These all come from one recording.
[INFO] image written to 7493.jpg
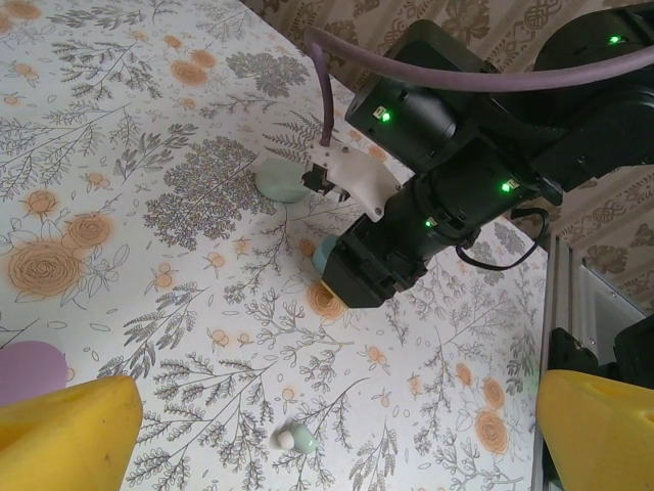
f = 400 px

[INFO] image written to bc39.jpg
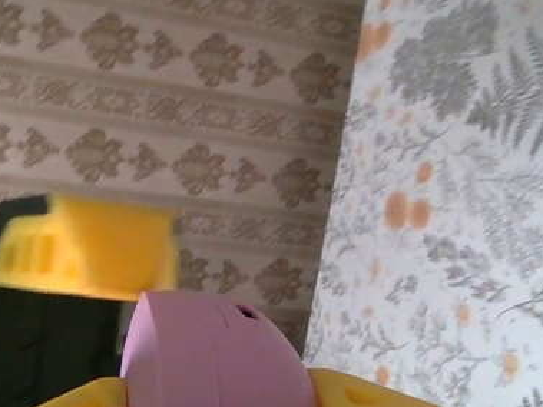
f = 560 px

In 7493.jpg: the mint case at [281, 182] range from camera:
39.1 centimetres
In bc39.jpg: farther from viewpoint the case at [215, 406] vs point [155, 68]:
point [155, 68]
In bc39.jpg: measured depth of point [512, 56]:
44.7 centimetres
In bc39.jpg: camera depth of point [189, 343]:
8.1 centimetres
